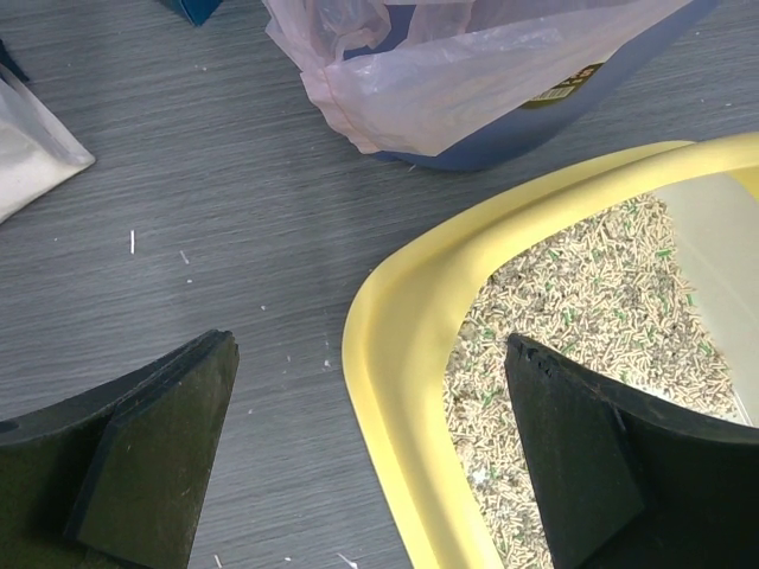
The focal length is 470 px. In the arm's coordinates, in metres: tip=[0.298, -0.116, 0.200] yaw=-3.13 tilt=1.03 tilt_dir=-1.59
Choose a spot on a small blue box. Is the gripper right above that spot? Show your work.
Small blue box: pixel (196, 17)
Spot straight below the gripper: (362, 350)
Offset right in the picture ≈ -0.122 m
Offset up in the picture ≈ 0.247 m
Picture right, in the arm's axes = (cos(yaw), sin(yaw)) = (cos(-3.13), sin(-3.13)) = (-1.000, -0.012)
Picture up, in the arm's axes = (-sin(yaw), cos(yaw)) = (0.012, -1.000)
Move = offset right × picture right + offset up × picture up = -0.122 × (-1.000, -0.012) + 0.247 × (0.012, -1.000) = (0.125, -0.246) m
Target = tip + move = (0.298, -0.116) + (0.125, -0.246) = (0.423, -0.362) m
Distance to move = √(0.125² + (-0.246)²) = 0.276 m
Lined up (within 0.02 m)? 0.276 ≥ 0.02, so no
